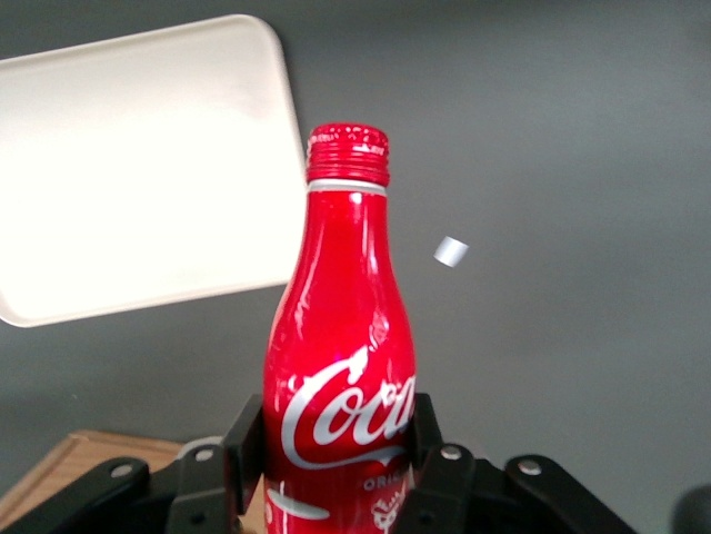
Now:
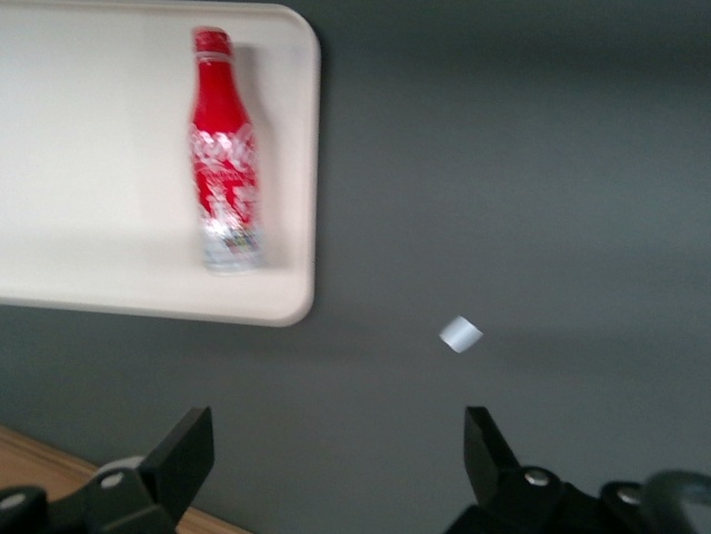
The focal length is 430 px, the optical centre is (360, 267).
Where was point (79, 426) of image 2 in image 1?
[155, 408]
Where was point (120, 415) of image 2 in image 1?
[186, 390]
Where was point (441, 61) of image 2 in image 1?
[380, 28]
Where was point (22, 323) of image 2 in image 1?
[87, 332]
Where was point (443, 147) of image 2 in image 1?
[399, 99]
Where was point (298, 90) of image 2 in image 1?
[269, 81]
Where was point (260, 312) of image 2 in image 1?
[282, 273]
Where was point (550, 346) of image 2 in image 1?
[525, 243]
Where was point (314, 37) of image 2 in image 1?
[272, 33]
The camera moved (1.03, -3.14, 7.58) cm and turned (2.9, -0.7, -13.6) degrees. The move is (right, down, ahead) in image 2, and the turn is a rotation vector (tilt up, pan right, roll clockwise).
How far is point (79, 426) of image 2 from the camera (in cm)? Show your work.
In image 1: (155, 408)
Lens distortion: small
With the camera's turn undone = (155, 408) rotated by (-2.9, 0.7, 13.6) degrees = (128, 379)
Shift in x = 128 - 79 = 49 px
Pixels from centre = 128 - 360 = -232 px
Depth = (focal length * move right - pixels from centre * move ahead) / shift = (430 * 1.03 - (-232) * 7.58) / 49 = (442.9 - (-1758.56)) / 49 = 2201.46 / 49 = 44.9 cm
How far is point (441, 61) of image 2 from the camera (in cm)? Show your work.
In image 1: (380, 28)
Lens distortion: small
With the camera's turn undone = (380, 28) rotated by (-2.9, 0.7, 13.6) degrees = (436, 67)
Shift in y = 67 - 61 = 6 px, too small to triangulate
Depth by eye ≈ 34.4 cm
